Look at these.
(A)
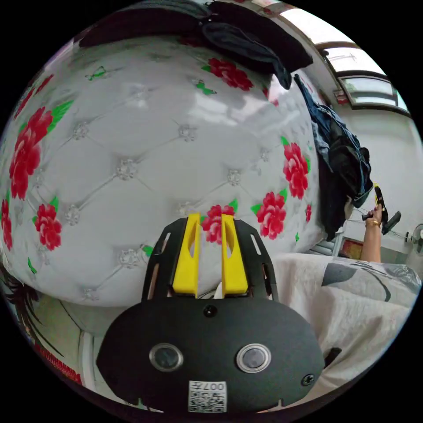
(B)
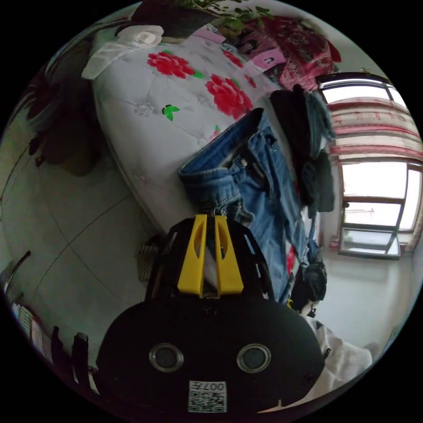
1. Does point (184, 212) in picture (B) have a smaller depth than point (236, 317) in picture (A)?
no
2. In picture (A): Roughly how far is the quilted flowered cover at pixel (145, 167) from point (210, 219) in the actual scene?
roughly 14 centimeters
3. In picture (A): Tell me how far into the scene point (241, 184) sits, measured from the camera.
roughly 25 centimeters
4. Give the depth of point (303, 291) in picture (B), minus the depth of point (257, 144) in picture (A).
35 centimeters
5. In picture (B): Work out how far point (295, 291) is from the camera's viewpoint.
roughly 63 centimeters
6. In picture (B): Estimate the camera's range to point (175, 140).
roughly 18 centimeters
